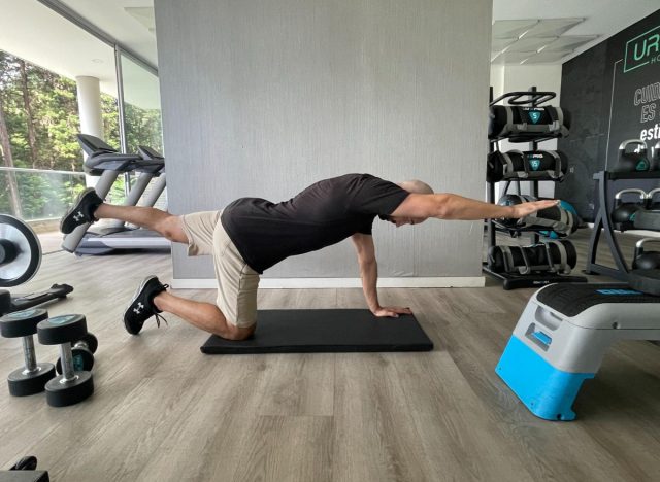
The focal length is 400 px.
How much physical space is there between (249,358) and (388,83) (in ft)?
7.22

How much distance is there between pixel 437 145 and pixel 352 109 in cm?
70

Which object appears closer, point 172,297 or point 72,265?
point 172,297

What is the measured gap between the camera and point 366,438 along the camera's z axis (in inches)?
49.1

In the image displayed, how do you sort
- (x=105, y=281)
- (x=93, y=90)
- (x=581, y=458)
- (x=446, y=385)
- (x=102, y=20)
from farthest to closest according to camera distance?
(x=93, y=90) > (x=102, y=20) > (x=105, y=281) > (x=446, y=385) > (x=581, y=458)

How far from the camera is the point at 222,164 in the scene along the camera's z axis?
3.05m

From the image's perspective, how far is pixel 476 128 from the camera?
118 inches

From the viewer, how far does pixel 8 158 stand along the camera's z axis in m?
4.49

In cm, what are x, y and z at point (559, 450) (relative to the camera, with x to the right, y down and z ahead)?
(68, 62, 118)

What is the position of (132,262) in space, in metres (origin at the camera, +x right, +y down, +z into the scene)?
(-2.14, 0.23, 4.32)

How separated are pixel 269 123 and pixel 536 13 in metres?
4.67

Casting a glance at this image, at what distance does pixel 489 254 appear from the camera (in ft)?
10.8

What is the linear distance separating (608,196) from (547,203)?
2247mm

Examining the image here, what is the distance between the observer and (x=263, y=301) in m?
2.81

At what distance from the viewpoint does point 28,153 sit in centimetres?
493

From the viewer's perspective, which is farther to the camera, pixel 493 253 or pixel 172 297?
pixel 493 253

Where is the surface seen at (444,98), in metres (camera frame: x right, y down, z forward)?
(0.86, -1.06, 2.97)

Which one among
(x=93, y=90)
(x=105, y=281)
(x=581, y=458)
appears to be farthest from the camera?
(x=93, y=90)

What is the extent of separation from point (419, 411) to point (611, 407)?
0.69 meters

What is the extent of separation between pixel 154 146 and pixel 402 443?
666 centimetres

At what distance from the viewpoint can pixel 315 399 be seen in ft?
4.86

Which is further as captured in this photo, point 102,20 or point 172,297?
point 102,20

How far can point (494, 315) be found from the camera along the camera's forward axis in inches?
96.5
